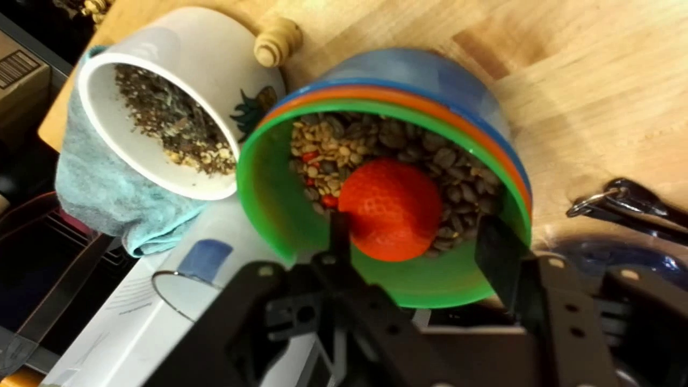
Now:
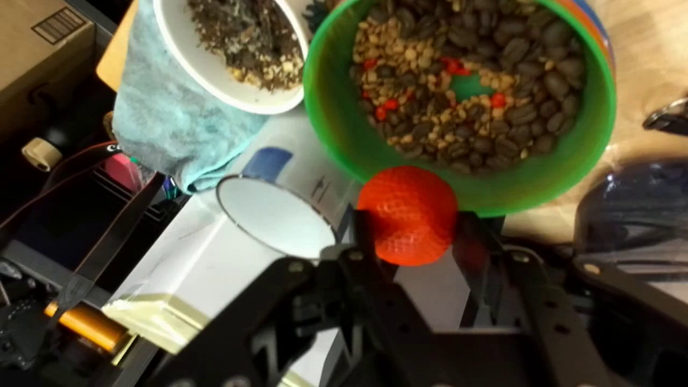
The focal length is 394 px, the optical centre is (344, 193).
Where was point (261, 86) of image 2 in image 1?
[199, 169]
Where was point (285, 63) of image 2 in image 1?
[221, 150]
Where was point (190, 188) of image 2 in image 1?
[137, 252]
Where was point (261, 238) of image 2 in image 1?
hidden
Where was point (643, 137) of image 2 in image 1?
[569, 220]
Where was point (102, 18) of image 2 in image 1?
[58, 60]
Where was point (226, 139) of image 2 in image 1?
[173, 205]
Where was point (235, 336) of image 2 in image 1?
on the gripper
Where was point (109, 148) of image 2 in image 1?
hidden
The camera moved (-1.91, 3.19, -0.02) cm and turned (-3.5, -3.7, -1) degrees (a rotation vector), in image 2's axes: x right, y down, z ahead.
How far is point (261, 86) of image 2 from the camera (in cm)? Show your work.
Match in image 1: (199, 169)
Lens distortion: small
With the camera's turn undone = (199, 169) rotated by (3.5, 3.7, 1) degrees = (227, 143)
Disparity in y = 143 - 86 = 57 px
Pixels from centre = 143 - 193 = -50 px
Depth = (focal length * move down - pixels from centre * move ahead) / disparity = (394 * 3.19 - (-50) * (-0.02)) / 57 = (1256.86 - 1) / 57 = 1255.86 / 57 = 22.0 cm
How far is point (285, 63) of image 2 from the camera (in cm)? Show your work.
Match in image 1: (221, 150)
Lens distortion: small
With the camera's turn undone = (221, 150) rotated by (3.5, 3.7, 1) degrees = (248, 125)
Disparity in y = 125 - 63 = 62 px
Pixels from centre = 125 - 193 = -68 px
Depth = (focal length * move down - pixels from centre * move ahead) / disparity = (394 * 3.19 - (-68) * (-0.02)) / 62 = (1256.86 - 1.36) / 62 = 1255.5 / 62 = 20.2 cm
